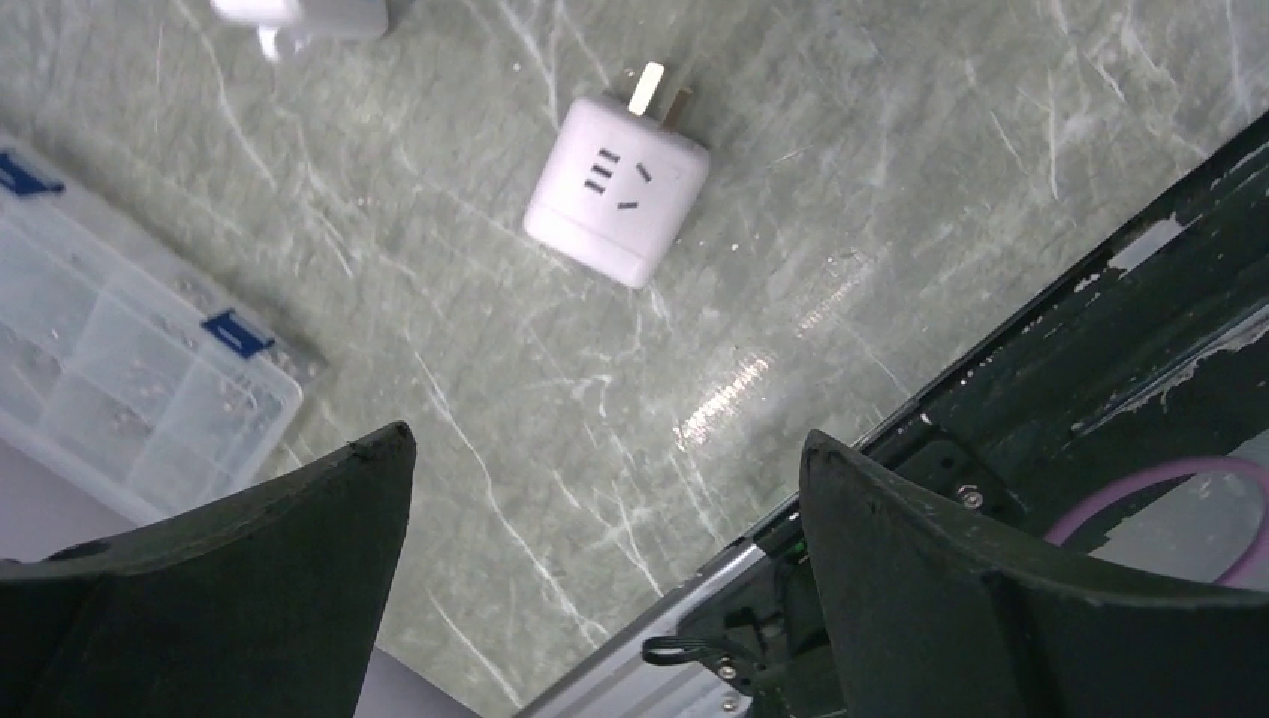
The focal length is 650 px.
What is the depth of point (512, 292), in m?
0.325
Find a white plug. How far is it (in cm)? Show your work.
Position in the image: (627, 171)
Edge pixels: (560, 134), (694, 200)
Apparent span = √((694 - 560)² + (200 - 134)²) = 149 px
Physical span ≈ 5.6 cm
Depth = focal length · physical span / apparent span = 650 · 5.6 / 149 = 24.4 cm
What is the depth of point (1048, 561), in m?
0.076
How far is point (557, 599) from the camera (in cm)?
40.0
